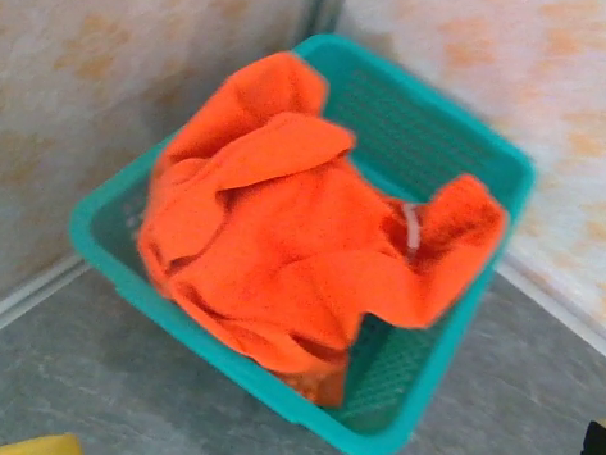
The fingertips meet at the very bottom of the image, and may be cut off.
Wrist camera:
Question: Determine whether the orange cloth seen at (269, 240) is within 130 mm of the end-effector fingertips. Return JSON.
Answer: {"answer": false}

